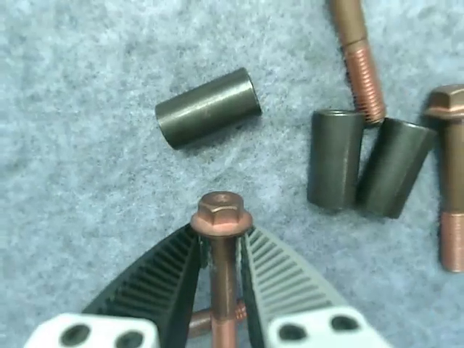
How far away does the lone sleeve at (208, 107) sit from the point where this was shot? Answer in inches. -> 4.3 inches
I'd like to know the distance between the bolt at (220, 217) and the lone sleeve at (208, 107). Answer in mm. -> 37 millimeters
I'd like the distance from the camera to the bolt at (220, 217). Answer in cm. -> 10.6 centimeters
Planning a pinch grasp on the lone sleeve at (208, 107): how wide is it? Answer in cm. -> 1.6 centimeters
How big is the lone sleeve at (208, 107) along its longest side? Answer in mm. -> 34 millimeters
